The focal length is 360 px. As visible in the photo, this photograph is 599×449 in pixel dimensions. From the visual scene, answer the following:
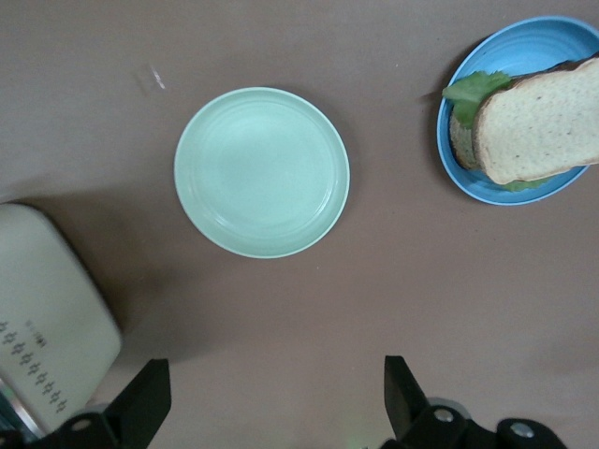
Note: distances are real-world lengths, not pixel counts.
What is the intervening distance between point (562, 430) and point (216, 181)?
0.69 metres

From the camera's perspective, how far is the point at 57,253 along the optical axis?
429 mm

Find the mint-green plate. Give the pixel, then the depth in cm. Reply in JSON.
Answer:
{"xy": [263, 172], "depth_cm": 42.6}

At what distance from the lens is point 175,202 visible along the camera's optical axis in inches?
17.64

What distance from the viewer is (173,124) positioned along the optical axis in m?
0.41

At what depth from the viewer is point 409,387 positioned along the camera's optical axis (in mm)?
121

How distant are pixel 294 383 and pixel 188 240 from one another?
0.28 meters

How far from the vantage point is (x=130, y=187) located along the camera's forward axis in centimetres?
43.9

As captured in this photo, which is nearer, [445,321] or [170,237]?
[170,237]

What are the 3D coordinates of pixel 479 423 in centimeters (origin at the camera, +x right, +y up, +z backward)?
(29.4, -32.4, -59.6)

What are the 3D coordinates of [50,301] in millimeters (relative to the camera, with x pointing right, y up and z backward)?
(-277, -80, -394)

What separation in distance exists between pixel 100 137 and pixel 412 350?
505mm

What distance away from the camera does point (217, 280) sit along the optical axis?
19.26 inches

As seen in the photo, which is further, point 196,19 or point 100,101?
point 100,101

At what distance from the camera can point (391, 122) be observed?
41.5 cm

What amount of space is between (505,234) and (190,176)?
404 millimetres

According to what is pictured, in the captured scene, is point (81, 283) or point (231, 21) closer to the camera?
point (231, 21)

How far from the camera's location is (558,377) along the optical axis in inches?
22.14

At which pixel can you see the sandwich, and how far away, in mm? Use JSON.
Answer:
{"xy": [541, 123], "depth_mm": 362}
